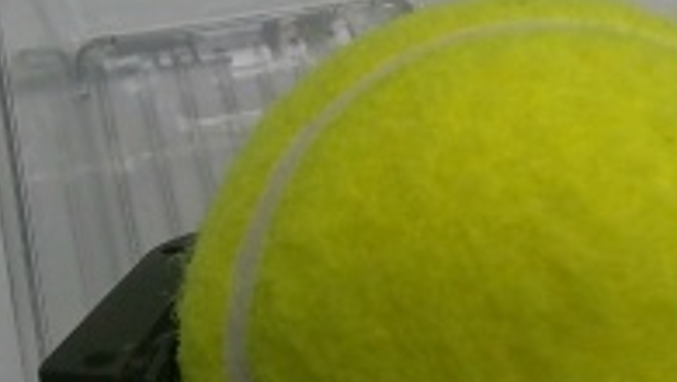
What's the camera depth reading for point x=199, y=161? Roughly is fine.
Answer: 199 mm
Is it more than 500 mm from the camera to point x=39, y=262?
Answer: no
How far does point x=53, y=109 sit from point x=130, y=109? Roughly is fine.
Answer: 18 mm
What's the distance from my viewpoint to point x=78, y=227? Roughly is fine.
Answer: 189 mm
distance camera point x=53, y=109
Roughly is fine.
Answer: 201 mm
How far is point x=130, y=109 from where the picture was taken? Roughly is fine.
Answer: 204 mm
